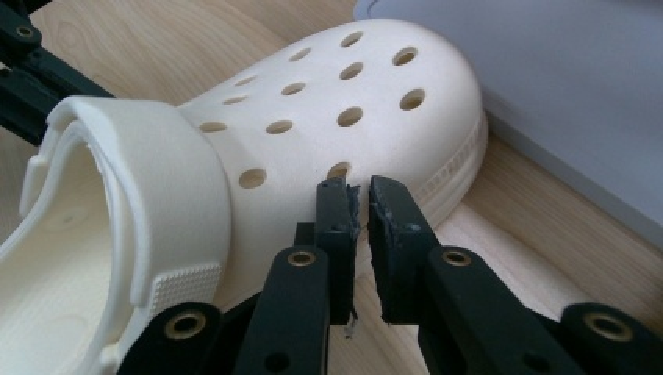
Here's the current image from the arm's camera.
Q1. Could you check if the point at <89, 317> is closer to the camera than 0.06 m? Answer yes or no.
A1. No.

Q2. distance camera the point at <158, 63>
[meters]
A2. Around 0.254 m.

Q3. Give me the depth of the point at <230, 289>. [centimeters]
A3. Around 8.3 cm.

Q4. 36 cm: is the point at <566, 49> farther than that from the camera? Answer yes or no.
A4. No.

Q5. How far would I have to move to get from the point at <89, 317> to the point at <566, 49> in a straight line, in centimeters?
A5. Around 24.1 cm.

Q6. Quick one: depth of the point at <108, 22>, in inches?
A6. Around 11.5 in.

